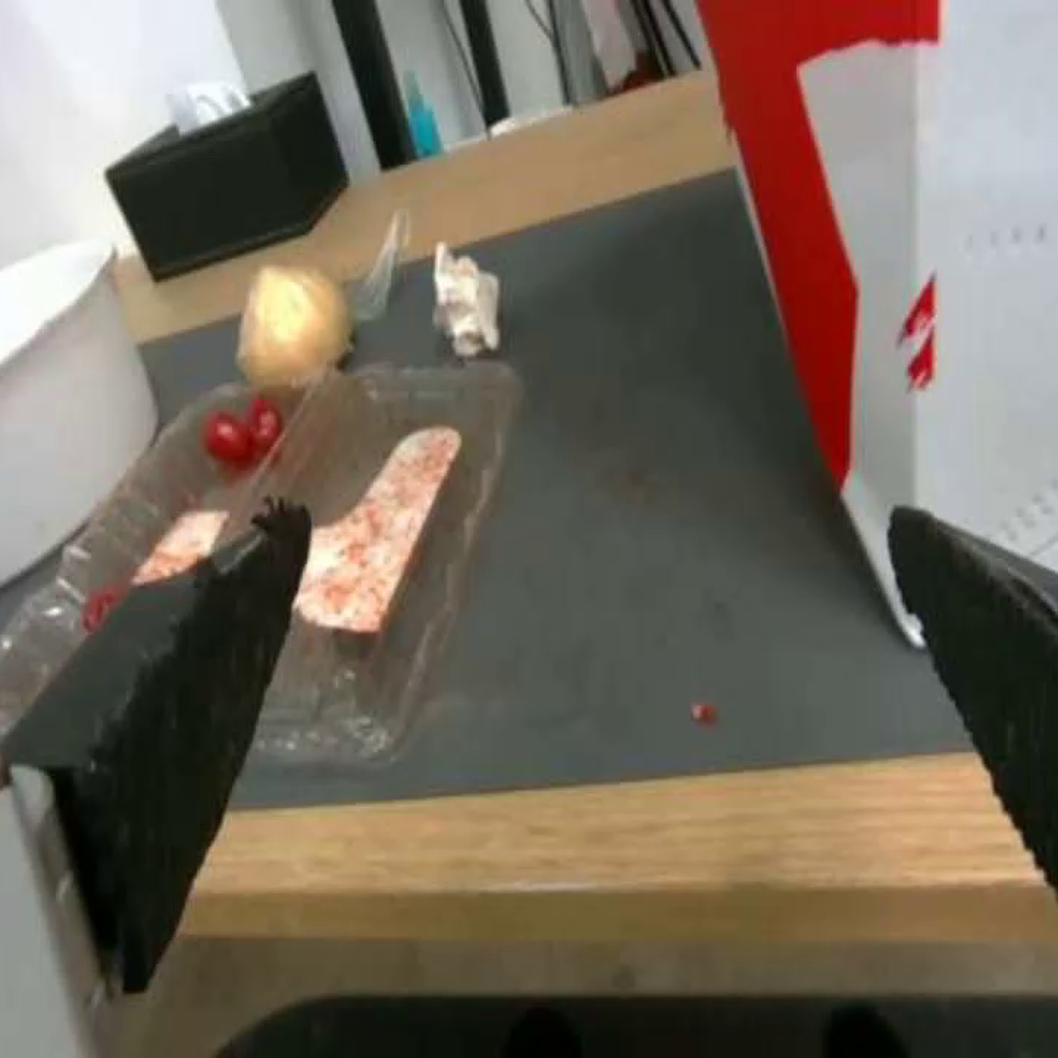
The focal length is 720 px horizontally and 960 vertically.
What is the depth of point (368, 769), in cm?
26.4
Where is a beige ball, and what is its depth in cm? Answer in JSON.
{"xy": [297, 325], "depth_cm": 46.6}
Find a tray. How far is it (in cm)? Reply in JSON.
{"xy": [341, 703], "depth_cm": 28.8}
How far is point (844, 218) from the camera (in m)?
0.19
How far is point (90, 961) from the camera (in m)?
0.07
